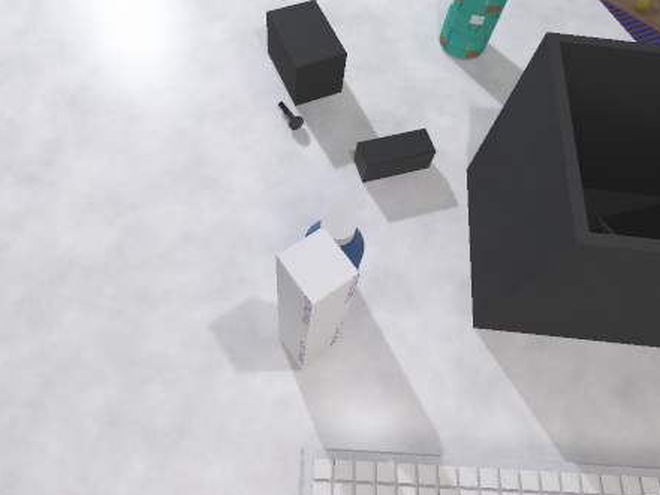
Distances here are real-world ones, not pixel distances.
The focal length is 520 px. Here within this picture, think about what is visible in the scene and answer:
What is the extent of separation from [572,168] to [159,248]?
41.4 centimetres

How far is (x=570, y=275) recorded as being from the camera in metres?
0.413

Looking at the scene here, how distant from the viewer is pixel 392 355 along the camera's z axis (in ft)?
1.782

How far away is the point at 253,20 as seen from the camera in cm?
71.8

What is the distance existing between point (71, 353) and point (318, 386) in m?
0.247

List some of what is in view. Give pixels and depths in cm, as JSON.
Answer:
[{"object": "box", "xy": [313, 295], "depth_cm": 33.6}, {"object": "can", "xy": [478, 3], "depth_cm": 62.9}, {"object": "block", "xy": [394, 154], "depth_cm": 59.8}]

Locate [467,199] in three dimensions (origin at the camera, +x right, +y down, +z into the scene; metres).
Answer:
(0.165, -0.058, 0.626)

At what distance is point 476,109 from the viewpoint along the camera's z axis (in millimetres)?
683

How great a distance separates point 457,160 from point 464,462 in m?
0.345

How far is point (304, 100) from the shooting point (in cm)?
66.0

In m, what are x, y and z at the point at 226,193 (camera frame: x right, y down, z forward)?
(-0.121, -0.064, 0.604)

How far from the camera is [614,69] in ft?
1.519

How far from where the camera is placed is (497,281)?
50.3 centimetres

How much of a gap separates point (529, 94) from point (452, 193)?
7.00 inches

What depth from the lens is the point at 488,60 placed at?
2.363 feet
